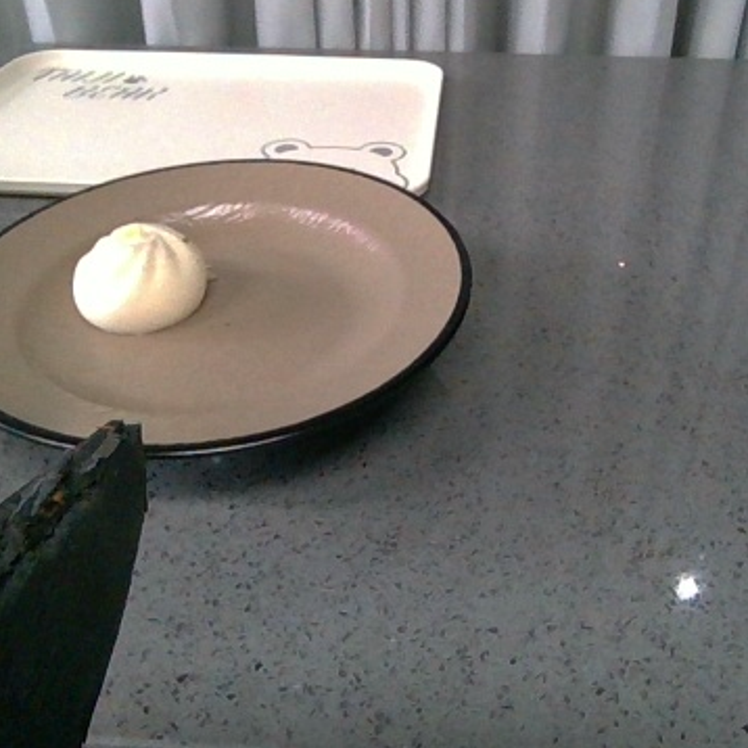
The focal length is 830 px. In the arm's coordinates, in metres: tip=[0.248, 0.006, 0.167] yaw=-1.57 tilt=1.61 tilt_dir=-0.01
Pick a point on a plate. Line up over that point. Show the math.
Plate: pixel (339, 291)
Where the gripper would land: below the image
Offset right in the image: about -0.039 m
Offset up in the image: about 0.262 m
Image right, in the arm's axes = (cos(yaw), sin(yaw)) = (cos(-1.57), sin(-1.57)) = (0.001, -1.000)
Image up, in the arm's axes = (-sin(yaw), cos(yaw)) = (1.000, 0.001)
Move = offset right * image right + offset up * image up = -0.039 * (0.001, -1.000) + 0.262 * (1.000, 0.001) = (0.262, 0.039) m
New position = tip + move = (0.248, 0.006) + (0.262, 0.039) = (0.510, 0.045) m
Length of the move = sqrt(0.262^2 + 0.039^2) = 0.265 m
Lined up before the move (within 0.02 m)? 0.265 >= 0.02, so no
